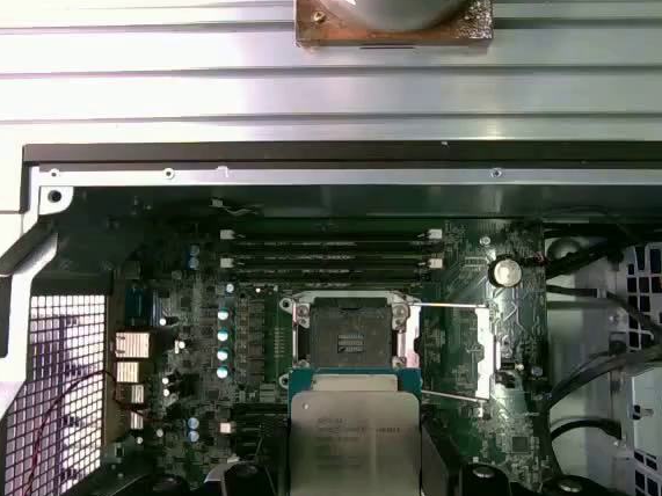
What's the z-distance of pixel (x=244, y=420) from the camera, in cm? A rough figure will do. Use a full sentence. The camera sees pixel (x=244, y=420) at a depth of 32 cm.
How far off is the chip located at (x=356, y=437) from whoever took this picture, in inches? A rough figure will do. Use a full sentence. In camera coordinates, the chip located at (x=356, y=437) has a depth of 6 in.
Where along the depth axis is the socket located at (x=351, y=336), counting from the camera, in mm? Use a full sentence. The range from the camera to the socket located at (x=351, y=336) is 330 mm.
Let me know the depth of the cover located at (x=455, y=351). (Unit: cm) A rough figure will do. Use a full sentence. The camera sees the cover located at (x=455, y=351) at a depth of 33 cm.
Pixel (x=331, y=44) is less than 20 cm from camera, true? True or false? False
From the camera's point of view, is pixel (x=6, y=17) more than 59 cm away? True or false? False
